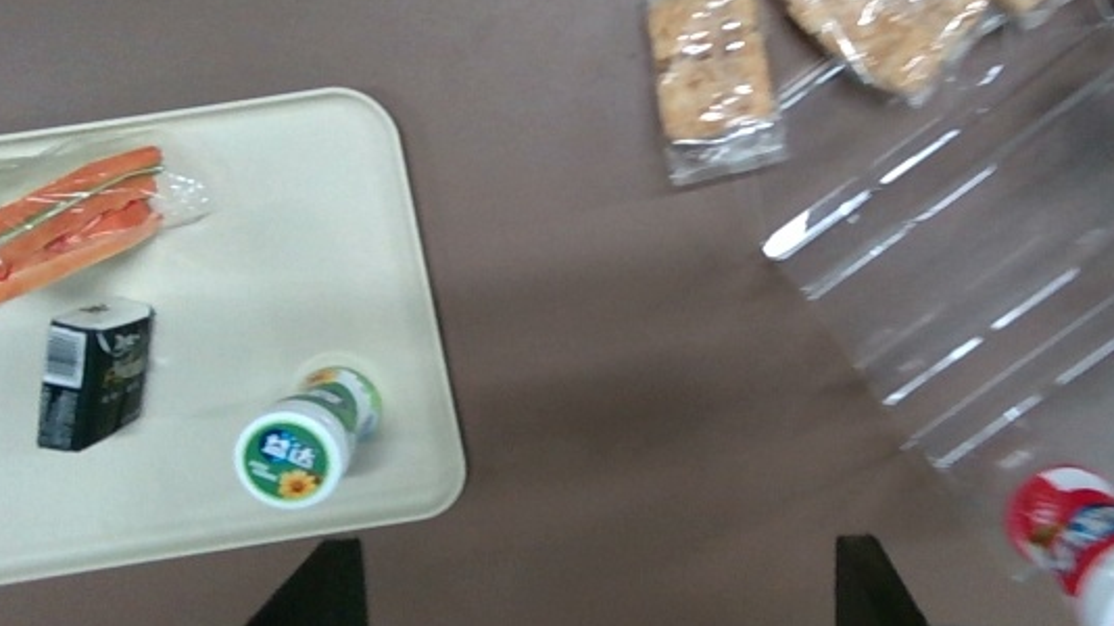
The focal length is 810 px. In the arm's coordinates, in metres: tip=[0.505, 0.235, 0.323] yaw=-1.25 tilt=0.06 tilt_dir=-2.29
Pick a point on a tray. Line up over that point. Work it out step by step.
Tray: at (303, 272)
Spot straight below the gripper: (626, 256)
Offset right in the image ≈ -0.191 m
Offset up in the image ≈ -0.004 m
Image right, in the arm's axes = (cos(yaw), sin(yaw)) = (cos(-1.25), sin(-1.25)) = (0.315, -0.949)
Image up, in the arm's axes = (-sin(yaw), cos(yaw)) = (0.949, 0.315)
Move = offset right × image right + offset up × image up = -0.191 × (0.315, -0.949) + (-0.004) × (0.949, 0.315) = (-0.064, 0.180) m
Target = tip + move = (0.505, 0.235) + (-0.064, 0.180) = (0.441, 0.415) m
Length of the move = √((-0.064)² + 0.180²) = 0.191 m
Lined up already (within 0.02 m)? 0.191 ≥ 0.02, so no
